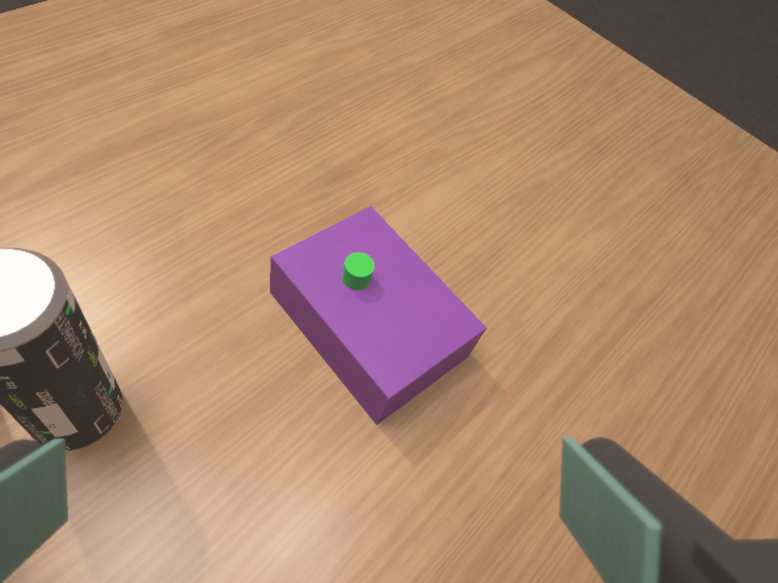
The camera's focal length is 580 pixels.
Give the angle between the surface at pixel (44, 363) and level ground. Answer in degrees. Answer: 90
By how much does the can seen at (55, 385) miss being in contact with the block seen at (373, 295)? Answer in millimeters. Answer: 118
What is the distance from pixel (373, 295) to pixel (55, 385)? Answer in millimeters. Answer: 191
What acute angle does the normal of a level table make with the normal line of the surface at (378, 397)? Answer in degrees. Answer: 89
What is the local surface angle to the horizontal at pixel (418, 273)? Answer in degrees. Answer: 0
